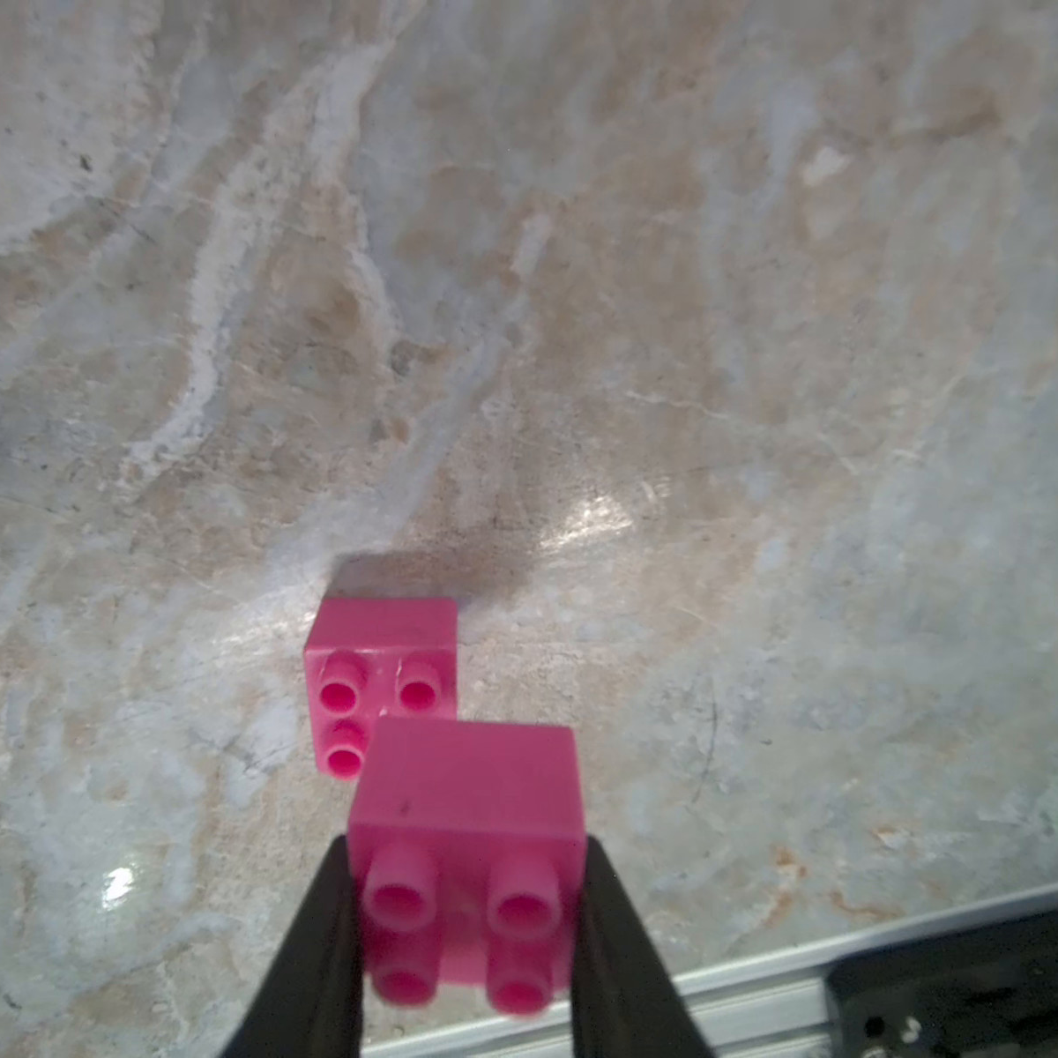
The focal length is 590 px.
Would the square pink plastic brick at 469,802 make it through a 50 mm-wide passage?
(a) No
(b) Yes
b
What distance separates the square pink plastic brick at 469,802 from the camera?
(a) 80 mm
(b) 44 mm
a
